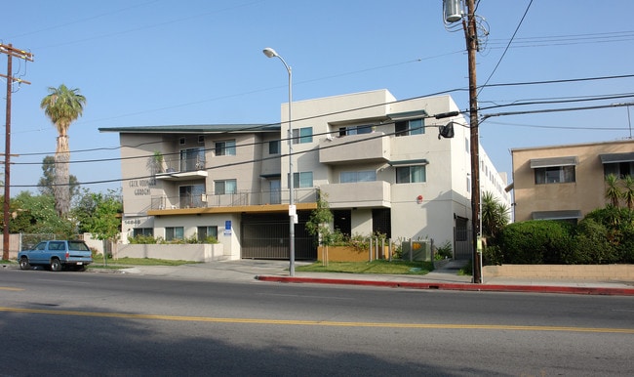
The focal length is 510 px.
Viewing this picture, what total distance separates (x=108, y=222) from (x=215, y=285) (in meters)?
13.9

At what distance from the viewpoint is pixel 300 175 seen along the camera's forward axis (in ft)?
110

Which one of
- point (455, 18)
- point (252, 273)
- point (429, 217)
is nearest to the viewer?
point (455, 18)

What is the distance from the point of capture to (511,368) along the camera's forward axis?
21.2 feet

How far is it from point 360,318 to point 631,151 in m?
20.9

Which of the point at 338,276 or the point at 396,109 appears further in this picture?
the point at 396,109

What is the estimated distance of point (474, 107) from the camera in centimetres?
1892

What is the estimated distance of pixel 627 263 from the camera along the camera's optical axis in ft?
64.7

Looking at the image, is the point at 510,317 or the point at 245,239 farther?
the point at 245,239

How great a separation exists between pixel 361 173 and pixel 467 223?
29.6ft

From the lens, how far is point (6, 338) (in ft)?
28.8

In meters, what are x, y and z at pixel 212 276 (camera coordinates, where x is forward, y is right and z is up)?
(23.95, -4.93, -4.15)

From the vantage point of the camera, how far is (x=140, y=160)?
39.3 metres

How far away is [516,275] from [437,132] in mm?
12207

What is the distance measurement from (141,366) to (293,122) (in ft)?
92.2

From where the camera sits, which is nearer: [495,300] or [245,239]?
[495,300]

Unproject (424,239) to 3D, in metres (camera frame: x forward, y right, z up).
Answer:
(29.95, 6.34, -3.01)

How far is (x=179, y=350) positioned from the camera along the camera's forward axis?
7.69 meters

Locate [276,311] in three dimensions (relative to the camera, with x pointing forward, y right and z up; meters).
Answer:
(11.57, -0.92, -2.78)

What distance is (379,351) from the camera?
24.5 ft

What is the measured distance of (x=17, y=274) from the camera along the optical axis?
74.2 ft

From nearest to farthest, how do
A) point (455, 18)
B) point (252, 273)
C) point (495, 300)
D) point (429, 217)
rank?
point (495, 300)
point (455, 18)
point (252, 273)
point (429, 217)

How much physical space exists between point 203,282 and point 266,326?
38.1 feet
